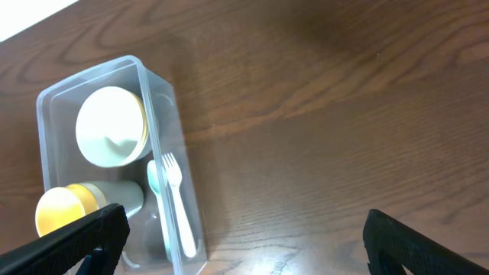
Where does the container at (92, 72) sit, left or right, with respect to the gripper?
=> For the container at (92, 72), it's left.
Distance from the jaw tips to the container at (92, 72) along the approach axis, in cm? Round it.
=> 27 cm ahead.
